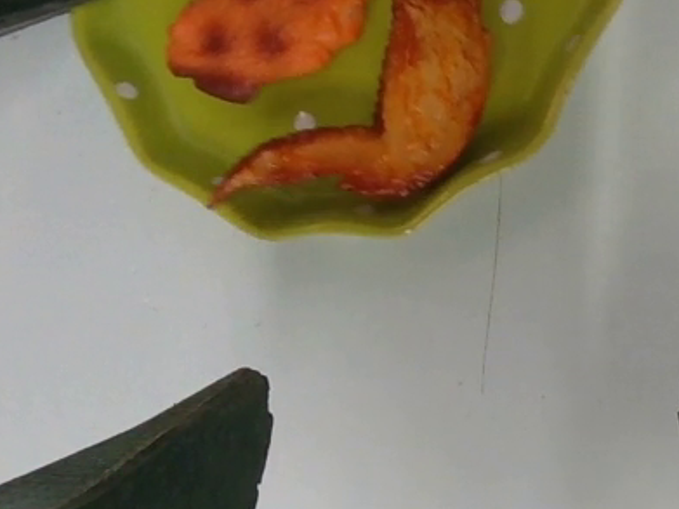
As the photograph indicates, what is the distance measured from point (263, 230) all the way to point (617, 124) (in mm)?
119

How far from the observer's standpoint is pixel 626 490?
0.232 meters

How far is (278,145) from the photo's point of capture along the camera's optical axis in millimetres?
246

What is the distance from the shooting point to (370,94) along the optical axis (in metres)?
0.255

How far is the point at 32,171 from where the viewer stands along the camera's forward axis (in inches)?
12.92

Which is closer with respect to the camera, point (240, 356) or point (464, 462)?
point (464, 462)

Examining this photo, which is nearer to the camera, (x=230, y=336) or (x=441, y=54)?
(x=441, y=54)

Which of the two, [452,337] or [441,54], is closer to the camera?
[441,54]

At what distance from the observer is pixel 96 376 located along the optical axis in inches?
12.60

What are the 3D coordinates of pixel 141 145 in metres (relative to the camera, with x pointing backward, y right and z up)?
(-0.271, -0.065, 0.036)

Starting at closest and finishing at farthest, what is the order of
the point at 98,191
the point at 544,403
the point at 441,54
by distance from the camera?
the point at 441,54, the point at 544,403, the point at 98,191

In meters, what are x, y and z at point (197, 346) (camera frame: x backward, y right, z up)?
(-0.299, -0.053, -0.036)

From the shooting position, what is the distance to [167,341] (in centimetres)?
30.5

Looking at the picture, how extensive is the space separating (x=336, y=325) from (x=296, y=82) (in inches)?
3.36

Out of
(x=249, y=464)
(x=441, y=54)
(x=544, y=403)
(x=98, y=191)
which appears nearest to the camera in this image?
(x=249, y=464)

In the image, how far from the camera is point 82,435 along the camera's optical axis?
0.324 meters

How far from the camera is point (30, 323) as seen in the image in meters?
0.333

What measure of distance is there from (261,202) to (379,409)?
0.083m

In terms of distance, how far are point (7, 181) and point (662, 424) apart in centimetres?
27.3

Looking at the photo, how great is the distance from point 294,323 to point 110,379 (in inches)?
3.38

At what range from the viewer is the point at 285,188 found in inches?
10.00

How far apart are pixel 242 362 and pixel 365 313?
0.054 metres

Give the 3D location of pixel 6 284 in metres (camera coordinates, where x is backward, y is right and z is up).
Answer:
(-0.337, -0.135, -0.013)
